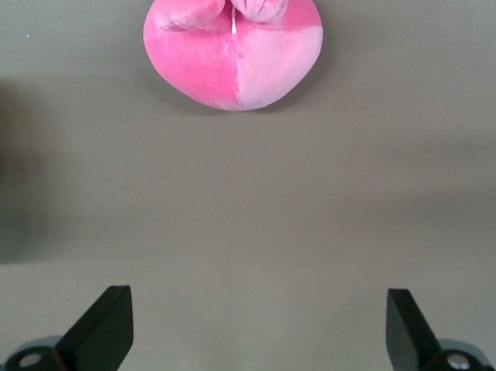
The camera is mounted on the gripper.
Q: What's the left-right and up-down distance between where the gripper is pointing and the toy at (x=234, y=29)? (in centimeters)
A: The planar move that aligns the end effector with the toy at (x=234, y=29) is 3.9 cm to the left and 13.4 cm up.
